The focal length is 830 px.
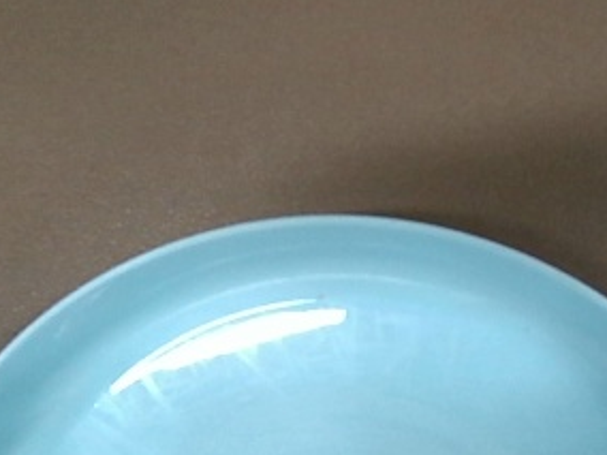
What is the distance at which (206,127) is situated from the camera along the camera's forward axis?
0.178m

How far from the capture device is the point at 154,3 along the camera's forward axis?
0.595 ft

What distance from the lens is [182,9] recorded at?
180 millimetres

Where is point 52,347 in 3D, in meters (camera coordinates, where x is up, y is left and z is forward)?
(-0.024, 0.049, 0.167)

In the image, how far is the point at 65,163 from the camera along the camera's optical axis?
7.20 inches

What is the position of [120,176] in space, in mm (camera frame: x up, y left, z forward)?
(10, 38, 181)

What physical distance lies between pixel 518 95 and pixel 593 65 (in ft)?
0.052

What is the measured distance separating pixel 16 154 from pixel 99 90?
23 millimetres

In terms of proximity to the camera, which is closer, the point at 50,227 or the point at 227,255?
the point at 227,255

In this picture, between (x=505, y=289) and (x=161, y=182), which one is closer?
(x=505, y=289)

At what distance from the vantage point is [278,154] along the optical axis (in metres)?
0.176

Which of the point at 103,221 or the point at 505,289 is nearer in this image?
the point at 505,289

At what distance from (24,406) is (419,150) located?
0.095 metres

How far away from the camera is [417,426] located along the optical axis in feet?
0.524

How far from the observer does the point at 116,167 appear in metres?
0.181

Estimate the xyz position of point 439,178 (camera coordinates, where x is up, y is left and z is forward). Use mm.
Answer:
(10, -28, 170)

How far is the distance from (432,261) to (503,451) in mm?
40

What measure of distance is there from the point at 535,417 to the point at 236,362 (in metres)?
0.060

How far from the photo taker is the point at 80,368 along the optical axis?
16.8cm

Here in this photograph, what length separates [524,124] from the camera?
6.60 inches

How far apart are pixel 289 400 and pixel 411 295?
0.108 feet
